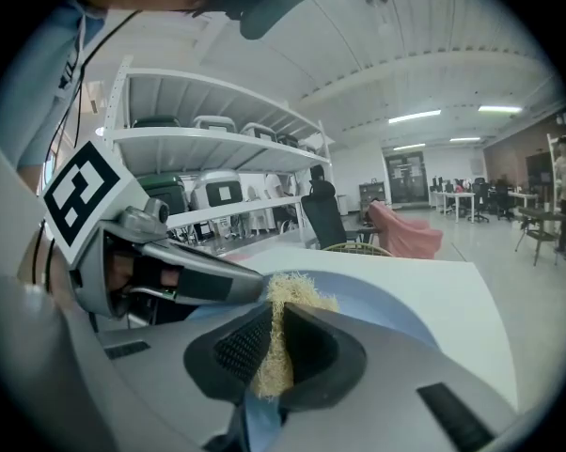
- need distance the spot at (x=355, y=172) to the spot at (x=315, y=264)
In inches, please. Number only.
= 202.3
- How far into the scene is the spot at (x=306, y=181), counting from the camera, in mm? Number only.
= 2063
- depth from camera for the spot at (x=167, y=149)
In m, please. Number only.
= 0.625
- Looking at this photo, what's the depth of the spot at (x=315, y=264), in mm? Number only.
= 468
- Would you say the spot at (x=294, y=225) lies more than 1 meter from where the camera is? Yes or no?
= yes
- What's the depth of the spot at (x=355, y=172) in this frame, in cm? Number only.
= 453.2
